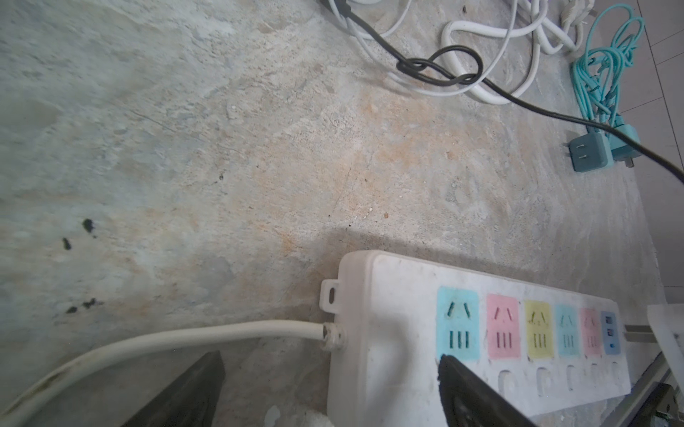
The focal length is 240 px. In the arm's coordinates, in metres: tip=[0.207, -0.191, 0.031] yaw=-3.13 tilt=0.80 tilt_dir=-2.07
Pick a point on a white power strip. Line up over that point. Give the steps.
White power strip: pixel (538, 338)
Where the gripper would land: (302, 349)
Gap right in the picture ≈ 0.157 m
Gap up in the picture ≈ -0.006 m (measured in the arm's xy plane; from this camera angle, the point appears above the landing spot)
Picture right, in the arm's axes = (cos(yaw), sin(yaw)) = (cos(-3.13), sin(-3.13)) = (-1.000, -0.012)
Picture up, in the arm's axes = (-sin(yaw), cos(yaw)) = (0.012, -1.000)
Move = gap right × picture right + gap up × picture up = 0.157 × (-1.000, -0.012) + (-0.006) × (0.012, -1.000) = (-0.157, 0.004) m
Goal = tip + move = (0.207, -0.191) + (-0.157, 0.004) = (0.050, -0.187) m
Distance to move = √((-0.157)² + 0.004²) = 0.157 m
Lined up to begin with (within 0.02 m)? 0.157 ≥ 0.02, so no
